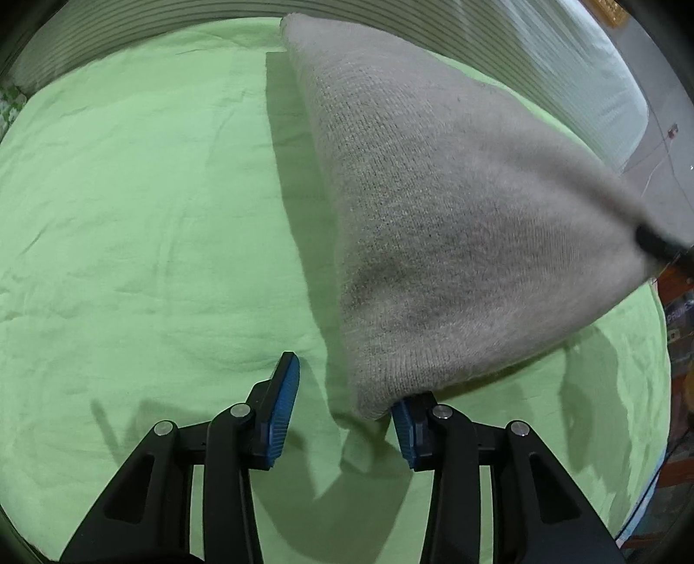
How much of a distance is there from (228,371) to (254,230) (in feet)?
0.23

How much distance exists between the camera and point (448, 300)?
89 millimetres

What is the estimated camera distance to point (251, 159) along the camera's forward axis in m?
0.14

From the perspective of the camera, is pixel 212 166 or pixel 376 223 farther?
pixel 212 166

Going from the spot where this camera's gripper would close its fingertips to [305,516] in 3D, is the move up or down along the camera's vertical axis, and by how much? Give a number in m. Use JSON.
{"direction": "down", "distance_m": 0.072}

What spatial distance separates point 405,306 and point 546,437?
0.509 ft

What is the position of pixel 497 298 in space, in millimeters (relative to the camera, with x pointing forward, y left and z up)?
(92, -61, -3)

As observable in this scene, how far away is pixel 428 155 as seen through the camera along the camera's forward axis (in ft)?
0.28

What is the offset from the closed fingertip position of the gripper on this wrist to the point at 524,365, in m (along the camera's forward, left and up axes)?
(0.005, -0.115, -0.012)

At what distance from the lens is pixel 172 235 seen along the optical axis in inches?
4.66

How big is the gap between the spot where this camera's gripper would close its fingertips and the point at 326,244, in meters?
0.06

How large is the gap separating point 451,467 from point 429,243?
0.225 ft

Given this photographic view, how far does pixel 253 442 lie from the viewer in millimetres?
66

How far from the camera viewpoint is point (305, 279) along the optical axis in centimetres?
12.6

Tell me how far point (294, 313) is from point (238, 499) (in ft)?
0.28

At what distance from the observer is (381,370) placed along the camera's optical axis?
0.291 feet

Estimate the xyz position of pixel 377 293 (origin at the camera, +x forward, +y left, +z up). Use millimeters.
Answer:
(94, -12, -1)

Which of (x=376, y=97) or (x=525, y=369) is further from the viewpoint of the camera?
(x=525, y=369)

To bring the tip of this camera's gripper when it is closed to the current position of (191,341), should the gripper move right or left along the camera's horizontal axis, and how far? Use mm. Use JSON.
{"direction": "left", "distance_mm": 68}

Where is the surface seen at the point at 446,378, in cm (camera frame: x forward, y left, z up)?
(8.8, -3.8, -3.2)

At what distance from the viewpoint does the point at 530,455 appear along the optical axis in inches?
2.03

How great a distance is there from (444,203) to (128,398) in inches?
6.34

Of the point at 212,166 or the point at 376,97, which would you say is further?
the point at 212,166

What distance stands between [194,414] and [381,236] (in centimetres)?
10.9

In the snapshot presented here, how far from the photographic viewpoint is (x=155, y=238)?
11.6 cm
